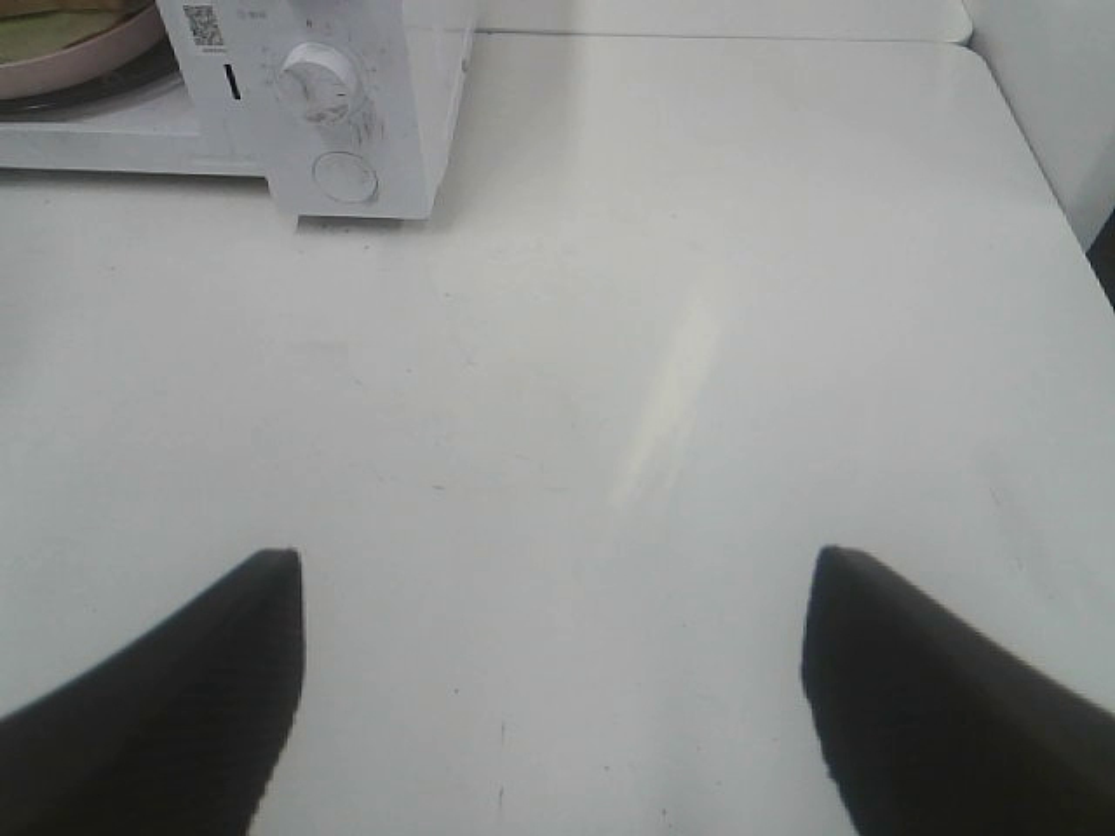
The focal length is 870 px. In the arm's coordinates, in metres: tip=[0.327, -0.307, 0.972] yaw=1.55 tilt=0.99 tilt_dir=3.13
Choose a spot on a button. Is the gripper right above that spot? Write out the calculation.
Button: pixel (345, 178)
Spot straight below the gripper: below the picture
Error right in the picture ≈ -0.116 m
Error up in the picture ≈ 0.340 m
Picture right, in the arm's axes = (cos(yaw), sin(yaw)) = (cos(1.55), sin(1.55)) = (0.021, 1.000)
Picture up, in the arm's axes = (-sin(yaw), cos(yaw)) = (-1.000, 0.021)
Move = error right × picture right + error up × picture up = -0.116 × (0.021, 1.000) + 0.340 × (-1.000, 0.021) = (-0.342, -0.109) m
Goal = tip + move = (0.327, -0.307) + (-0.342, -0.109) = (-0.015, -0.416) m
Length of the move = √((-0.342)² + (-0.109)²) = 0.359 m
Lined up (within 0.02 m)? 0.359 ≥ 0.02, so no
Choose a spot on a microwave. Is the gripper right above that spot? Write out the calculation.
Microwave: pixel (326, 100)
Spot straight below the gripper: below the picture
Error right in the picture ≈ -0.113 m
Error up in the picture ≈ 0.329 m
Picture right, in the arm's axes = (cos(yaw), sin(yaw)) = (cos(1.55), sin(1.55)) = (0.021, 1.000)
Picture up, in the arm's axes = (-sin(yaw), cos(yaw)) = (-1.000, 0.021)
Move = error right × picture right + error up × picture up = -0.113 × (0.021, 1.000) + 0.329 × (-1.000, 0.021) = (-0.331, -0.106) m
Goal = tip + move = (0.327, -0.307) + (-0.331, -0.106) = (-0.004, -0.413) m
Length of the move = √((-0.331)² + (-0.106)²) = 0.348 m
Lined up (within 0.02 m)? 0.348 ≥ 0.02, so no
